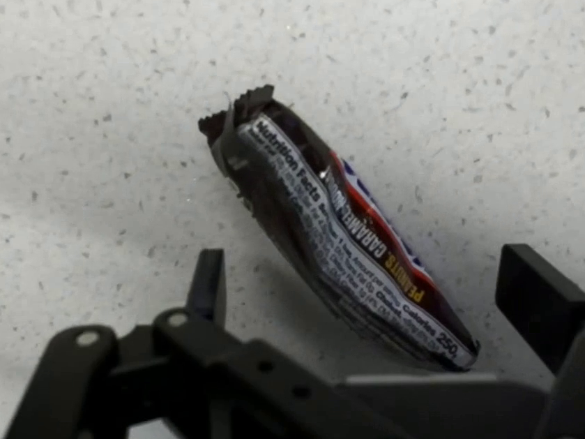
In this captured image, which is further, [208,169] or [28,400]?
[208,169]

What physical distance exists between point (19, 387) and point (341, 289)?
146 millimetres

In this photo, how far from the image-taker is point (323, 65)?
175 mm

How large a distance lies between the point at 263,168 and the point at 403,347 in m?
0.077

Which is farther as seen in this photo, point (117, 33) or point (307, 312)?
point (307, 312)

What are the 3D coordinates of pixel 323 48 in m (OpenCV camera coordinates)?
(0.011, -0.058, 0.173)

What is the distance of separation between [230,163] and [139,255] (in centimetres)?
5.8

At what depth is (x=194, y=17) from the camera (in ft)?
0.552

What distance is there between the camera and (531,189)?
0.627 feet

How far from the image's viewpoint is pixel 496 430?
0.275ft

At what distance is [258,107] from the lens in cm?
15.4

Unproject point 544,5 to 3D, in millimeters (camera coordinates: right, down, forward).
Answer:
(83, -71, 171)

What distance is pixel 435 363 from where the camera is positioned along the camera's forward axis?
0.586 feet

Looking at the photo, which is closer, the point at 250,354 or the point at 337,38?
the point at 250,354

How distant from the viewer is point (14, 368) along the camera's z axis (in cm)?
20.7

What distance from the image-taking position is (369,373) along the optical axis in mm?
214

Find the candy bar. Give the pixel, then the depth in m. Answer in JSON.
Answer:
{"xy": [334, 233], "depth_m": 0.171}

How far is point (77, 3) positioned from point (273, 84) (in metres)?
0.071
